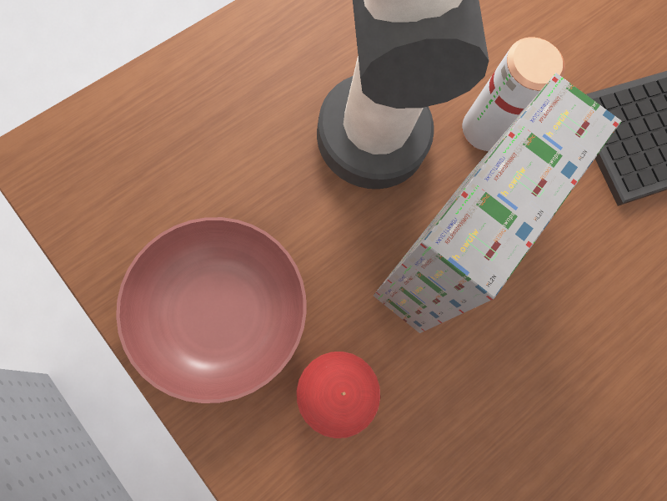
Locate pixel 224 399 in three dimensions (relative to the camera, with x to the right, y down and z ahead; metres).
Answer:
(-0.094, 0.128, 0.486)

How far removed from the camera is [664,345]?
58.1 centimetres

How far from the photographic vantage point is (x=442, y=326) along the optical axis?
1.849 ft

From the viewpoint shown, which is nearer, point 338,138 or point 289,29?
point 338,138

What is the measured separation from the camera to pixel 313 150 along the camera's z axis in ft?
1.963

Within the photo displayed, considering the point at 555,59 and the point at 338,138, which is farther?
the point at 338,138

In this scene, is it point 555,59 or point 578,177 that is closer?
point 578,177

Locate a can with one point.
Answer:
(511, 90)

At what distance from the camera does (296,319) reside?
521 millimetres

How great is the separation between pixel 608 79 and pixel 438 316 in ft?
1.271

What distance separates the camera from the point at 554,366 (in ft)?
1.852

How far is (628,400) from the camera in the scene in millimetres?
563

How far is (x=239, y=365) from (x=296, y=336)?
0.063 metres

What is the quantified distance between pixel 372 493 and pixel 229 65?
45.9cm

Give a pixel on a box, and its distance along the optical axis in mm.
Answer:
[499,208], 383 mm

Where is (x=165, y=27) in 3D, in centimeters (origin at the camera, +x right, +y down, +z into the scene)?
(-48.5, -64.4, 163.1)

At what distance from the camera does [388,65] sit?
38.6 centimetres

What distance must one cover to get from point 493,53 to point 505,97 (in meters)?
0.160

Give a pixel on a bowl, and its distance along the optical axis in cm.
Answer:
[211, 310], 54.2 cm

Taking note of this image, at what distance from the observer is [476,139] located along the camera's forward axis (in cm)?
60.0
